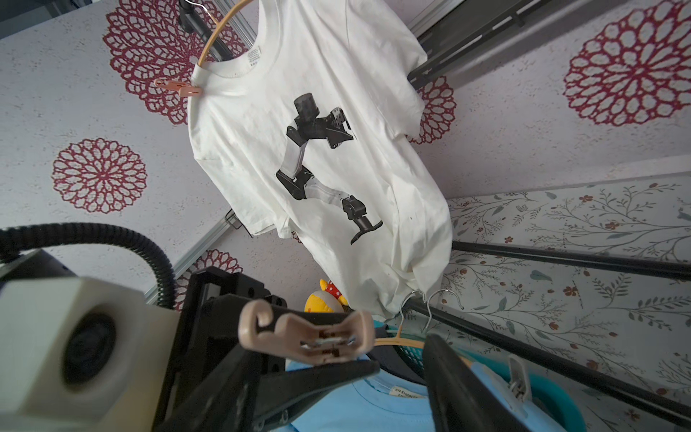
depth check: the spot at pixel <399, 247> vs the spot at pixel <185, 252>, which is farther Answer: The spot at pixel <185, 252>
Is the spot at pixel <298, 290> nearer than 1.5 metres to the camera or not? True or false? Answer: True
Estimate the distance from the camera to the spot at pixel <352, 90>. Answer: About 0.400 metres
